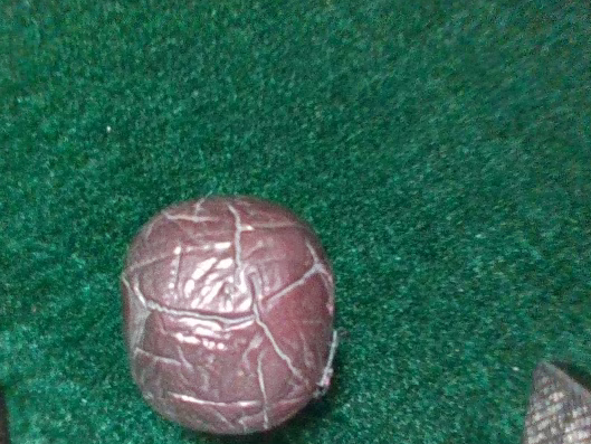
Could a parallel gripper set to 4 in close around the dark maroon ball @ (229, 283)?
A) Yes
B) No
A
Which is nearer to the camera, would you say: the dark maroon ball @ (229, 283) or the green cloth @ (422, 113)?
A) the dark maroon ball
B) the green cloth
A
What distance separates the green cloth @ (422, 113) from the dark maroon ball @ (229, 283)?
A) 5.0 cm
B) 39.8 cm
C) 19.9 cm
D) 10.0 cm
D
